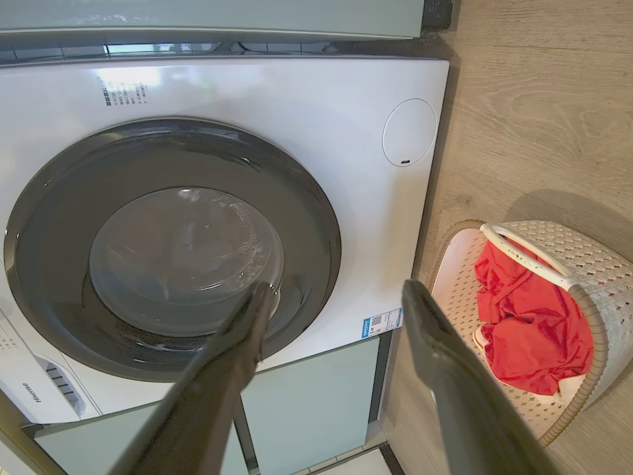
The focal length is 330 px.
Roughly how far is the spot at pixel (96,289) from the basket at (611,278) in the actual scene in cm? 67.1
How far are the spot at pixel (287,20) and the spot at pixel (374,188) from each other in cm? 29.7
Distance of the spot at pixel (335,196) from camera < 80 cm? Yes
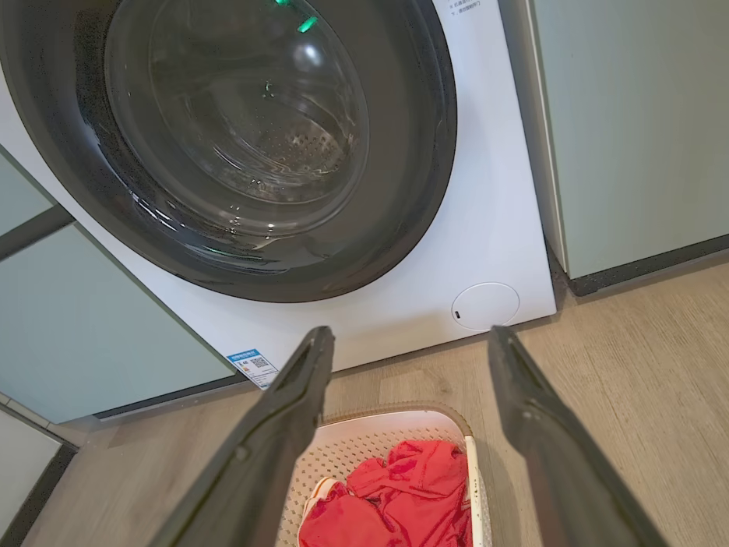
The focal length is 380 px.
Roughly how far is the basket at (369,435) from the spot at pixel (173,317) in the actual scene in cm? 41.7
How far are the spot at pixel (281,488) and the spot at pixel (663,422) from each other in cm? 58.6
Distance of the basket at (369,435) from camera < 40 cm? No
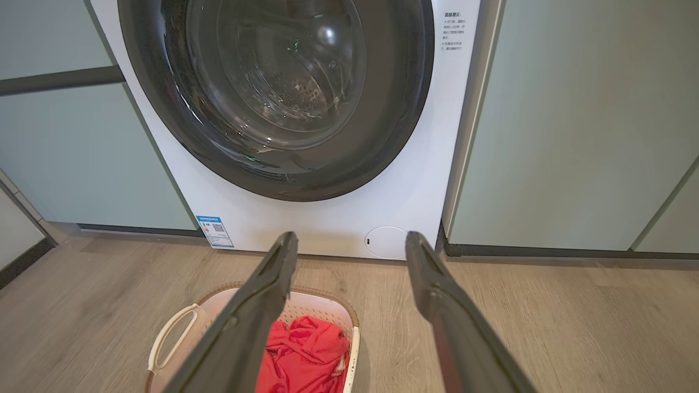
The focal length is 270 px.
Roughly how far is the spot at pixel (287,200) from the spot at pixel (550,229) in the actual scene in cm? 58.3
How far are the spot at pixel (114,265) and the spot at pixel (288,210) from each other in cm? 60.0
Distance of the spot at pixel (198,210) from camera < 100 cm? Yes
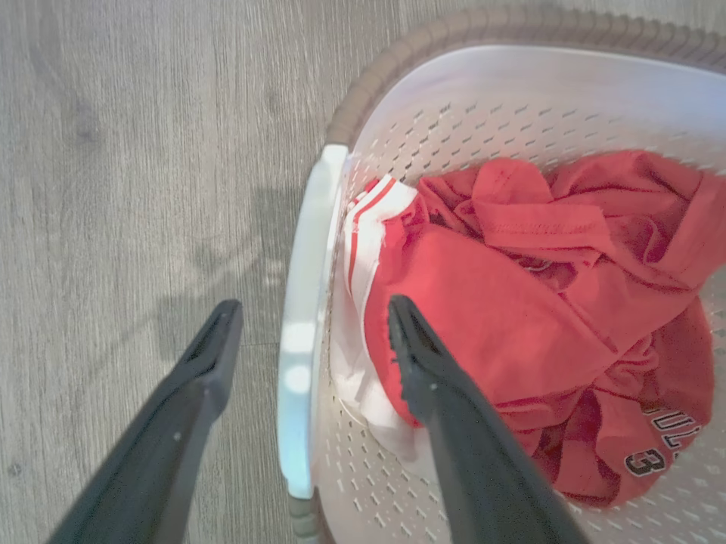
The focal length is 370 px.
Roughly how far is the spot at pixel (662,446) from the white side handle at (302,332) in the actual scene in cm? 26.6
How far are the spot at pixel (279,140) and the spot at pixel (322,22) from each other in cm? 10.2
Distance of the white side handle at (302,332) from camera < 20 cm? Yes
